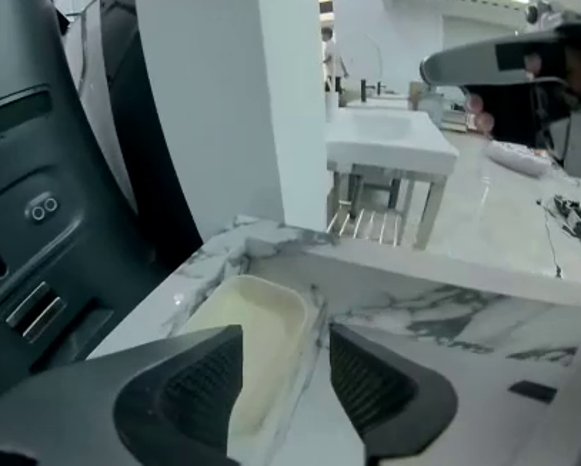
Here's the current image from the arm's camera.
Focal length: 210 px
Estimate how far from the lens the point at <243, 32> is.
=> about 17.9 cm
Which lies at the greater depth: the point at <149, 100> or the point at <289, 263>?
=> the point at <149, 100>
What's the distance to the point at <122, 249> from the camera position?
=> about 39.2 cm
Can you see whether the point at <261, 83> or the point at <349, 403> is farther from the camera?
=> the point at <261, 83>
